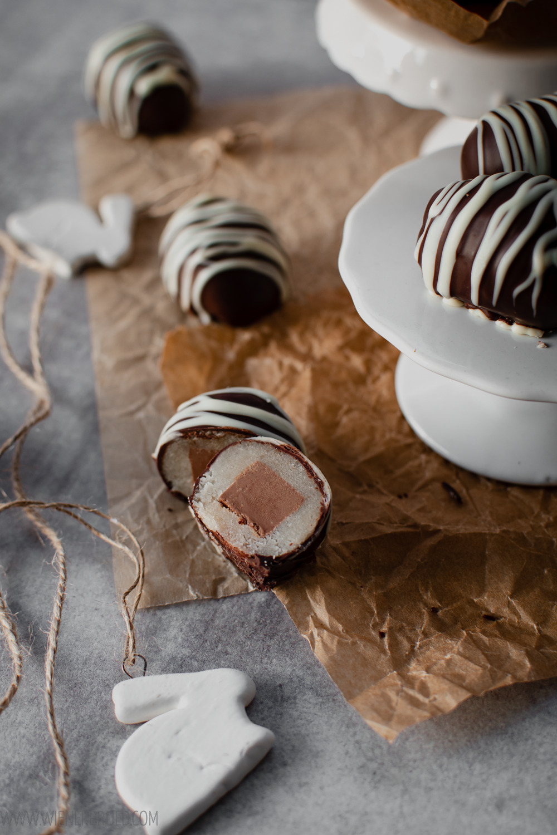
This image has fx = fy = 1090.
**For the cut cross-section of candy at [263, 507], is its width over 0.7 inches? Answer yes or no.**
yes

